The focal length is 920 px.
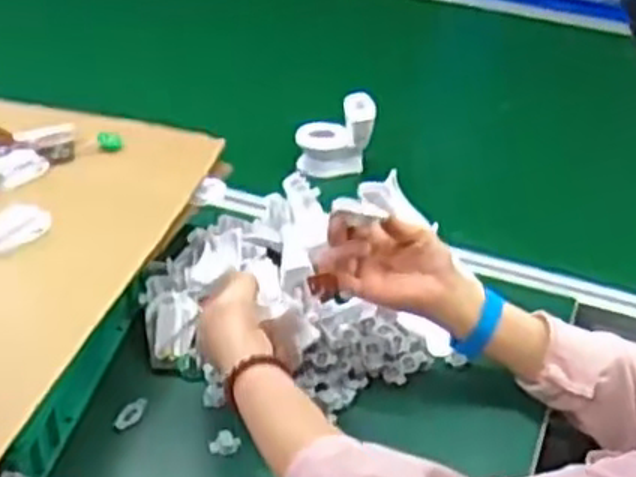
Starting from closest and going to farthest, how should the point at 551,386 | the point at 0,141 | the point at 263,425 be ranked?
the point at 263,425, the point at 551,386, the point at 0,141

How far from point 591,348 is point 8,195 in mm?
621

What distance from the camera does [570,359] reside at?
87.7 centimetres

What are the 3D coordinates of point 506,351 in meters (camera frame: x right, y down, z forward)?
(0.182, 0.109, 0.890)

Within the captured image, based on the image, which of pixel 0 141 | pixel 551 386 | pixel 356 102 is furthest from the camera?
pixel 356 102

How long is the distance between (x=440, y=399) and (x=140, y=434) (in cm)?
29.4

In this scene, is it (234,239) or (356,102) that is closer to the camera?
(234,239)

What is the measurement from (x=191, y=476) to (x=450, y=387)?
0.887ft

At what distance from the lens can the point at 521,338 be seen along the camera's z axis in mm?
883

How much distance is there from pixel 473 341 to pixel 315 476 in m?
0.312

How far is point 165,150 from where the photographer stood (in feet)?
3.524

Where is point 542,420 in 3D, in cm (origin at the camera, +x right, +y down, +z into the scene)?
(22.0, 17.9, 90.6)

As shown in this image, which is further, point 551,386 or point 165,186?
point 165,186

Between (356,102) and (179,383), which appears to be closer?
(179,383)

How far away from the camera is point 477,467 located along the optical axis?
886mm

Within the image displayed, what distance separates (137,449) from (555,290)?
1.593ft

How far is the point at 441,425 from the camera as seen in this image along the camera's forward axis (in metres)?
0.904

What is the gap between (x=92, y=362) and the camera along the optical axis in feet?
2.947

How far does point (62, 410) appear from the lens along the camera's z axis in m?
0.862

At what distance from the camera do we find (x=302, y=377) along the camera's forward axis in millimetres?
889

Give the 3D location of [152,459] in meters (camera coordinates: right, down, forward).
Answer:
(-0.153, 0.205, 0.855)

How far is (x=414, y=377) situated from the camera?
92.8 centimetres

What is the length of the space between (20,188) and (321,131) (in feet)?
1.332
